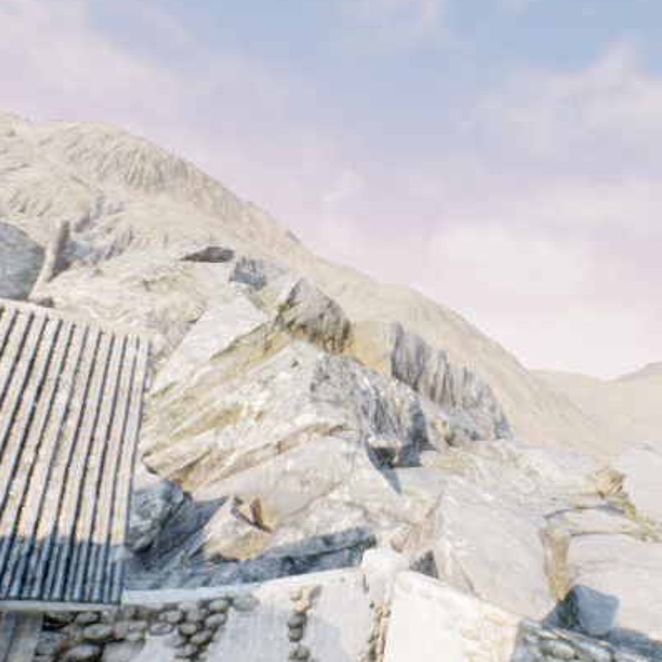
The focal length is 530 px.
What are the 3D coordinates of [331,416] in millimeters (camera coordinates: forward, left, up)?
(19581, -60, -3064)

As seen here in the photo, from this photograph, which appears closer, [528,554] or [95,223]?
[528,554]

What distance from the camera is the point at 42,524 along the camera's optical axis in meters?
6.17

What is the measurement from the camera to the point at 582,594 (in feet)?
35.0

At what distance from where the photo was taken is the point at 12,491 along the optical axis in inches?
247

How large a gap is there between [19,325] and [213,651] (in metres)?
5.32

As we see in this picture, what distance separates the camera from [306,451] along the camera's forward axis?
1784 cm

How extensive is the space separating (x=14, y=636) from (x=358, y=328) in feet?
92.4

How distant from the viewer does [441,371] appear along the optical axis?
1366 inches

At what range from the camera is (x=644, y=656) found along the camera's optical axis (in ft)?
27.7

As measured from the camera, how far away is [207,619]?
7.72 m

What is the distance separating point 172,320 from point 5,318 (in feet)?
91.3

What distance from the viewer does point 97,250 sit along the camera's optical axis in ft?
133

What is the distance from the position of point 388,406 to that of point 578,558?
13295 millimetres

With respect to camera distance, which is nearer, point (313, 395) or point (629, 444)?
point (313, 395)

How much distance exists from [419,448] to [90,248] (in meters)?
29.2

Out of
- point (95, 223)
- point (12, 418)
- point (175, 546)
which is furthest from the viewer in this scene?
point (95, 223)

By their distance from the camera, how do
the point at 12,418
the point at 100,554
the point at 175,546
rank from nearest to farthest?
the point at 100,554, the point at 12,418, the point at 175,546

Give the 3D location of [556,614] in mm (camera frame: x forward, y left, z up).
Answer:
(10367, -4278, -5333)

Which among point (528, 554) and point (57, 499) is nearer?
point (57, 499)

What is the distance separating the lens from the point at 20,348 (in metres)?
7.34

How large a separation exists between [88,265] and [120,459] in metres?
36.1

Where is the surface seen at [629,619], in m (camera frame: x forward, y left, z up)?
(9.61, -5.26, -5.04)
